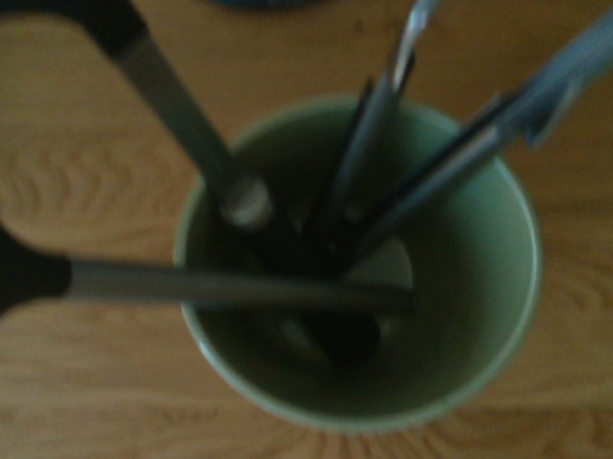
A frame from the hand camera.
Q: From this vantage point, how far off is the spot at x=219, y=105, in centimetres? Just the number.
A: 44.2
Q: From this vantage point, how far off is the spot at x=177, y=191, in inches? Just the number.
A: 17.4
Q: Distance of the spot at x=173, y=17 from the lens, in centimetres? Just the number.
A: 44.4
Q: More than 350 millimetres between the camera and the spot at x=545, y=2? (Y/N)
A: Y
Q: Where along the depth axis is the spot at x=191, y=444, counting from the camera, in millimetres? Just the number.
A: 422
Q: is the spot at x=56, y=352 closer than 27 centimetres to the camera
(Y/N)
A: N
